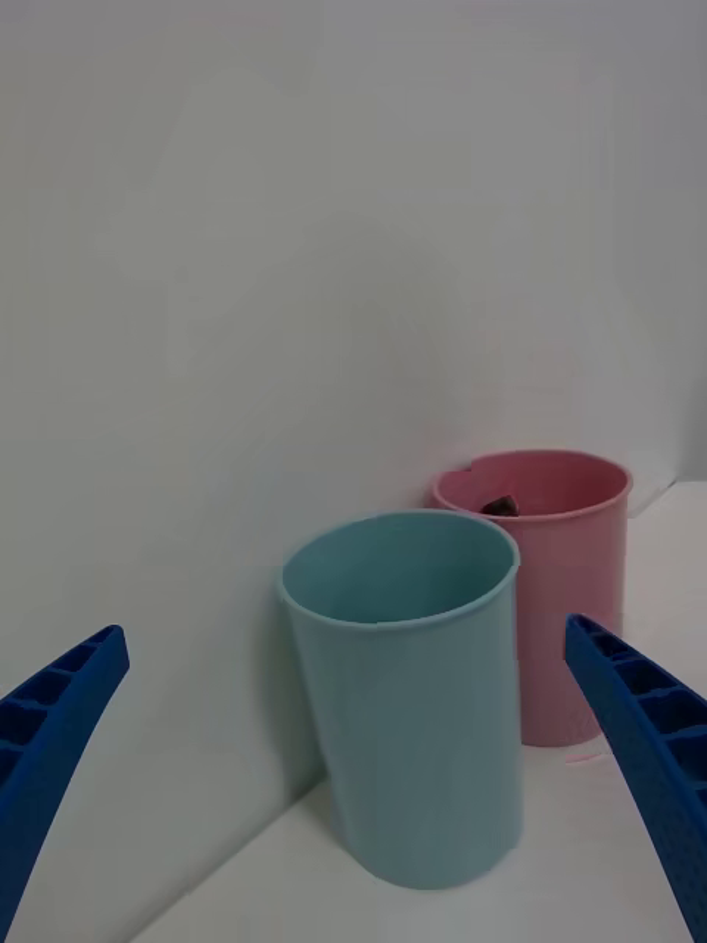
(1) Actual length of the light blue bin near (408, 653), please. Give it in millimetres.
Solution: ~265 millimeters
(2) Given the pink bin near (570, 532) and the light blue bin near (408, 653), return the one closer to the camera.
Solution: the light blue bin
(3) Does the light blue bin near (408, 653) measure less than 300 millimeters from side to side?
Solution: yes
